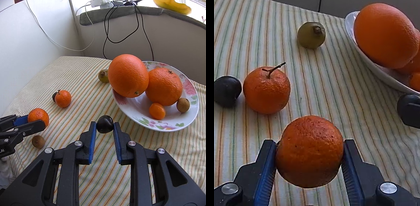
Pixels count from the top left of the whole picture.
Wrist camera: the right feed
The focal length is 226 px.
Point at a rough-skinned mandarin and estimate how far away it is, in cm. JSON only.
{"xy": [310, 163], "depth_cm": 9.8}
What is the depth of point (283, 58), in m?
0.235
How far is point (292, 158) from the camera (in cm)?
10.0
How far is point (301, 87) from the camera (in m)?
0.213
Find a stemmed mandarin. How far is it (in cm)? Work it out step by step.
Position in the image: (267, 89)
Endpoints: (261, 66), (273, 114)
Size in pixels = √((273 - 261)² + (114 - 66)²) = 49 px
Physical size ≈ 3.7 cm
Depth = focal length × physical size / size in pixels = 226 × 3.7 / 49 = 17.1 cm
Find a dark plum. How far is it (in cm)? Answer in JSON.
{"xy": [226, 91], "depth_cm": 16.2}
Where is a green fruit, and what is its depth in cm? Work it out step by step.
Position in the image: (311, 34)
Endpoints: (296, 35), (325, 35)
Size in pixels = 325 - 296 = 29 px
Physical size ≈ 3.3 cm
Depth = focal length × physical size / size in pixels = 226 × 3.3 / 29 = 25.7 cm
